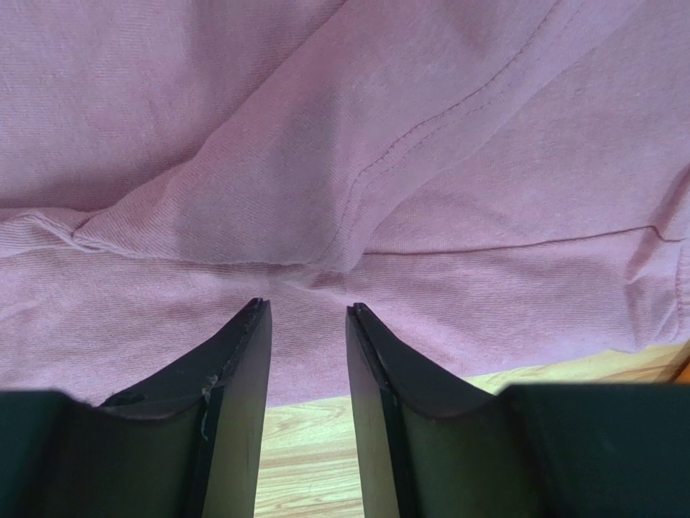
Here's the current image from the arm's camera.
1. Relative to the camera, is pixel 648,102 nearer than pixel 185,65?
No
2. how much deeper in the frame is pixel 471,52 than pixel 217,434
Approximately 5 cm
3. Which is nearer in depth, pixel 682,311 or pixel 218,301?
Pixel 218,301
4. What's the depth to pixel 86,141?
Approximately 12 cm
